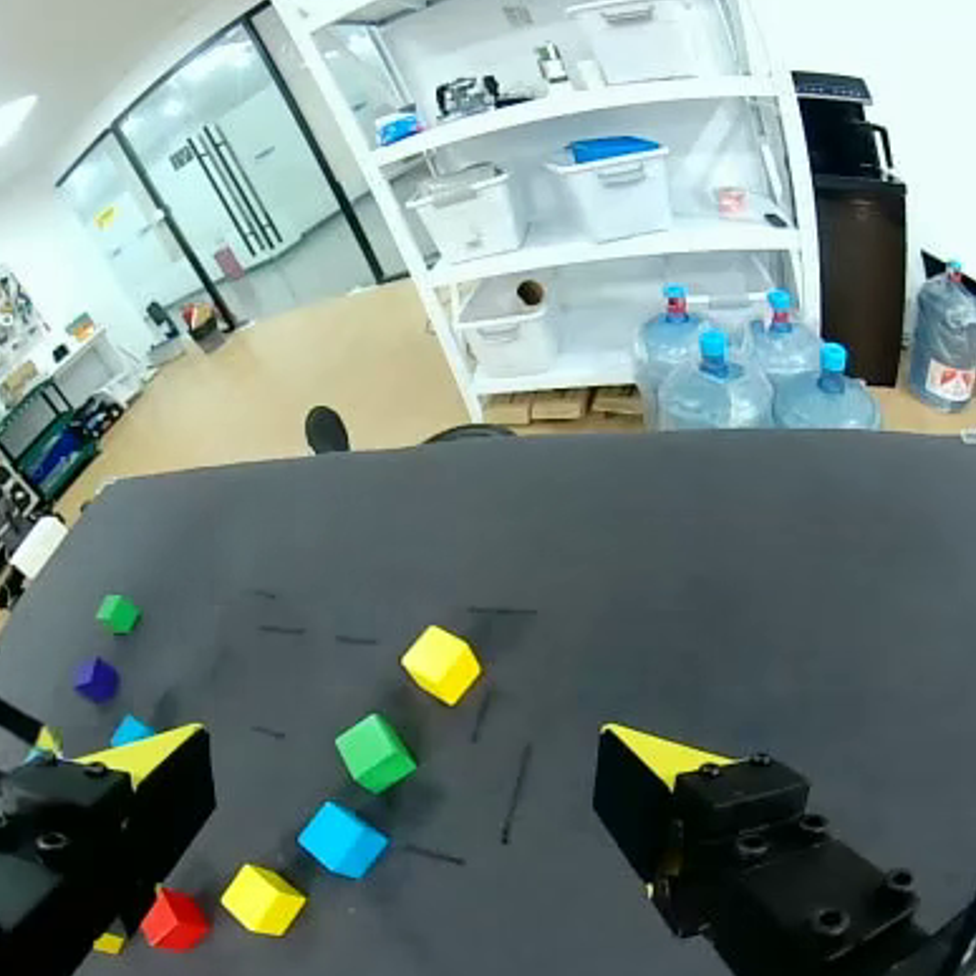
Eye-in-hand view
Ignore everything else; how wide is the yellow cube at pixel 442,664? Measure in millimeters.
Close to 42mm.
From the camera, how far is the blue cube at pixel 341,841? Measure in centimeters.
Maybe 24.4cm.
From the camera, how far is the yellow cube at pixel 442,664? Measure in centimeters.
About 29.8cm from the camera.
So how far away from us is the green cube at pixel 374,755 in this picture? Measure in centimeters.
27.5cm.
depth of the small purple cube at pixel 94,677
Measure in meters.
Roughly 0.422m from the viewpoint.
